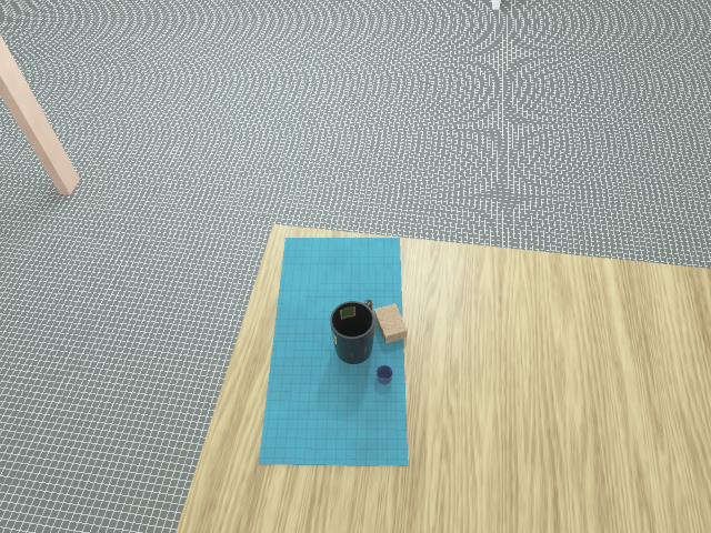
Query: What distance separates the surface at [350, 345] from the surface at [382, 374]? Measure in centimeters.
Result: 9.3 centimeters
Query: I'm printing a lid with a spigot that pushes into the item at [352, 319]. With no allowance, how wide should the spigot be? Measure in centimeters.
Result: 7.0 centimeters
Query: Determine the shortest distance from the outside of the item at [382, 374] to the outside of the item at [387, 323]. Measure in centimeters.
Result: 5.4 centimeters
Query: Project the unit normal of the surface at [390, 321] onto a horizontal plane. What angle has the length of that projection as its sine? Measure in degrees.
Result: 0°
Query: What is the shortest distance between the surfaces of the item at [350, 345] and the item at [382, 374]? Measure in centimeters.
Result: 3.1 centimeters
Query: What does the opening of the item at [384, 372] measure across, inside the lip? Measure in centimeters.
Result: 2.7 centimeters
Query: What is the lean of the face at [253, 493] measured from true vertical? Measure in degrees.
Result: 90°
